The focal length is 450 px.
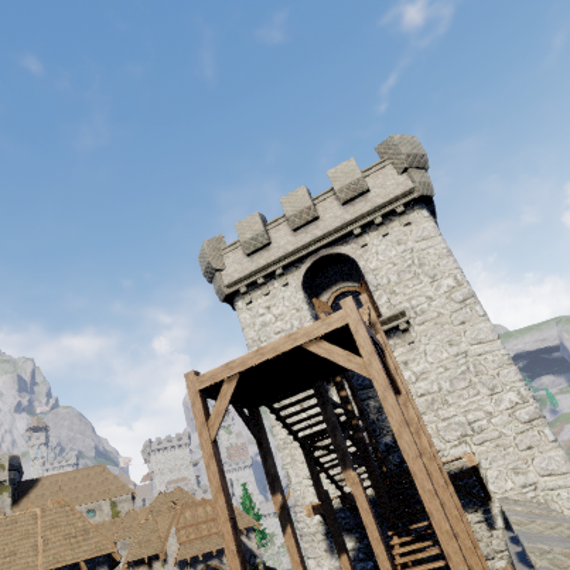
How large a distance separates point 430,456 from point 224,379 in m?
5.05

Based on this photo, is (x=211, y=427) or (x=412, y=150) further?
(x=412, y=150)

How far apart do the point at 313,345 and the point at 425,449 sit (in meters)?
3.86

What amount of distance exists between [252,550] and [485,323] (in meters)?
36.5

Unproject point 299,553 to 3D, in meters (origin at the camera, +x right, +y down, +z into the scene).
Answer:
(0.34, 6.65, 10.65)

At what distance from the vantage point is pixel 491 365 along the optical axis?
56.6 feet

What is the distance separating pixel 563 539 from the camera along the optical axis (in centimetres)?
620

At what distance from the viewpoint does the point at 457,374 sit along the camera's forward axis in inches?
691

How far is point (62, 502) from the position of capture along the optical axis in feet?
74.9

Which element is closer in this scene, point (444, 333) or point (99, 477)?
point (444, 333)

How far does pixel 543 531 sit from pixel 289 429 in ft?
21.7

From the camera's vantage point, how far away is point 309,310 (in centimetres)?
2068

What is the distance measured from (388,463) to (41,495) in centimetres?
5782

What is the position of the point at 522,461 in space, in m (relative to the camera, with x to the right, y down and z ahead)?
(8.11, 6.15, 15.75)

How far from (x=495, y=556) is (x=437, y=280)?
1014 cm

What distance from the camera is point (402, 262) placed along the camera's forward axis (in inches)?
788

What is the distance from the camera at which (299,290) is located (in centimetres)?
2131

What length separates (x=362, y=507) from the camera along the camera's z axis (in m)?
10.5

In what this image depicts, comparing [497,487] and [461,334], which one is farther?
[461,334]

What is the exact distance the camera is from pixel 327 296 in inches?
865

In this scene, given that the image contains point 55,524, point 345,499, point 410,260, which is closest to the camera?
point 345,499

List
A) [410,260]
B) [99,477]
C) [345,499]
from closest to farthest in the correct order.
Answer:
1. [345,499]
2. [410,260]
3. [99,477]

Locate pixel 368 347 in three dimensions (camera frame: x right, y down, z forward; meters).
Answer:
(1.57, 1.23, 8.76)
